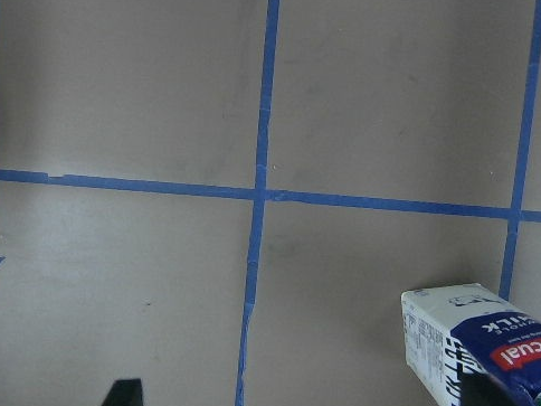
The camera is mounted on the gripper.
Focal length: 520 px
Note to self: check how much farther point (x=159, y=69) is from the camera than point (x=512, y=330). (Unit: meters) Return JSON.
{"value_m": 0.104}
What is the direct line distance between point (x=88, y=394) and the milk @ (x=503, y=362) (meters)? Return JSON.
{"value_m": 0.366}
How much distance separates the camera from point (x=69, y=0) (meters)? Return JSON.
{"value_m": 0.443}
How far into the scene is the milk @ (x=503, y=362), counting from the camera (meters)? Return JSON.
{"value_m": 0.325}
Checking: how far is point (x=243, y=156) from my camera right now (meters)? Return JSON.
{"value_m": 0.467}
Tell me the distance between the camera and point (x=88, y=394). (Unit: meters) Return JSON.
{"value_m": 0.488}
What's the range from the camera to point (x=10, y=72) (meters)? Return JSON.
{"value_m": 0.449}
